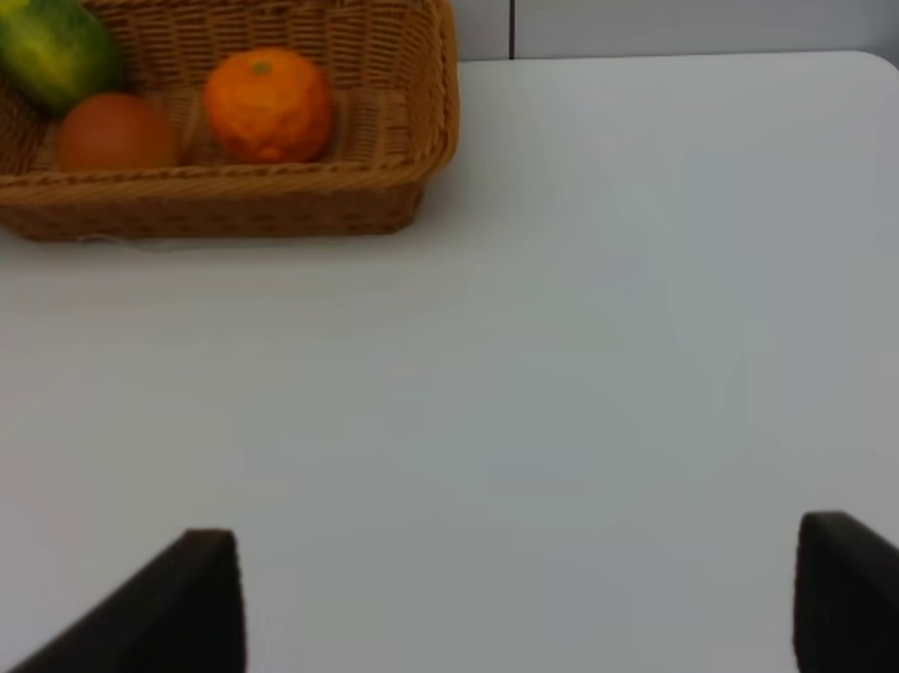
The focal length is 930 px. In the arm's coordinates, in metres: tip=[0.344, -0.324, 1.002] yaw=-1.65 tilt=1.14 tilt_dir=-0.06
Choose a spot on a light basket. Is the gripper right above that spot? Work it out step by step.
Light basket: at (229, 200)
Going straight down, the gripper lands: below the picture
Offset right in the picture: about -0.139 m
Offset up in the picture: about 0.337 m
Picture right, in the arm's axes = (cos(yaw), sin(yaw)) = (cos(-1.65), sin(-1.65)) = (-0.079, -0.997)
Picture up, in the arm's axes = (-sin(yaw), cos(yaw)) = (0.997, -0.079)
Move = offset right * picture right + offset up * picture up = -0.139 * (-0.079, -0.997) + 0.337 * (0.997, -0.079) = (0.347, 0.112) m
New position = tip + move = (0.344, -0.324) + (0.347, 0.112) = (0.691, -0.212) m
Distance to move = sqrt(0.347^2 + 0.112^2) = 0.365 m
Lined up (within 0.02 m)? 0.365 >= 0.02, so no
